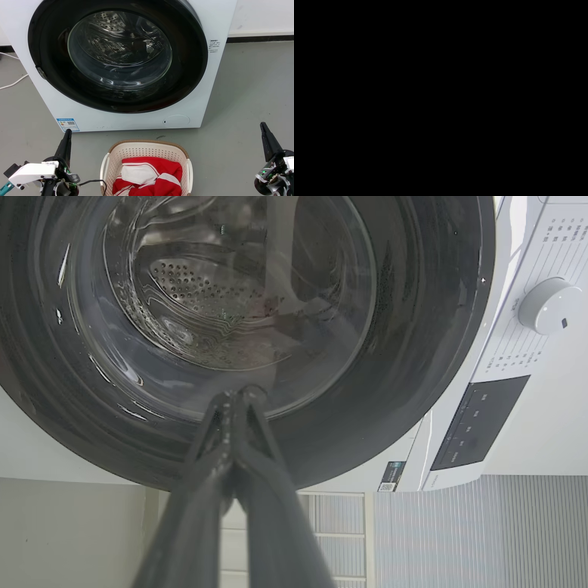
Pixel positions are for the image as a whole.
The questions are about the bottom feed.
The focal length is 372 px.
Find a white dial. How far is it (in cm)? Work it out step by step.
Pixel: (550, 306)
Edges: (535, 331), (561, 278)
Size in pixels = √((561 − 535)² + (331 − 278)²) = 59 px
Physical size ≈ 5.7 cm
Distance from the camera = focal length × physical size / size in pixels = 372 × 5.7 / 59 = 35.9 cm
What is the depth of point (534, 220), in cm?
32.7
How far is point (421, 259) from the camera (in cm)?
32.3
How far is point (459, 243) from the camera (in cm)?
30.4
